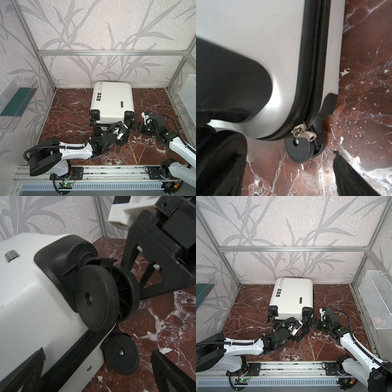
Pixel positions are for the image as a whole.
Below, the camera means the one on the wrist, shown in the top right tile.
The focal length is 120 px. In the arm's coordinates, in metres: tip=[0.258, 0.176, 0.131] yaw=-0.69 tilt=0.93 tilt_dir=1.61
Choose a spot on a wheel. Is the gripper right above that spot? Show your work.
Wheel: at (301, 150)
Spot straight below the gripper: (338, 137)
Error right in the image: about -0.040 m
Error up in the image: about -0.015 m
Image right, in the arm's axes = (cos(yaw), sin(yaw)) = (cos(-0.69), sin(-0.69)) = (0.771, -0.637)
Image up, in the arm's axes = (-sin(yaw), cos(yaw)) = (0.637, 0.771)
Move = error right * image right + error up * image up = -0.040 * (0.771, -0.637) + (-0.015) * (0.637, 0.771) = (-0.040, 0.014) m
Goal = tip + move = (0.258, 0.176) + (-0.040, 0.014) = (0.218, 0.190) m
Distance to move = sqrt((-0.040)^2 + 0.014^2) = 0.042 m
Lined up (within 0.02 m)? 0.042 >= 0.02, so no
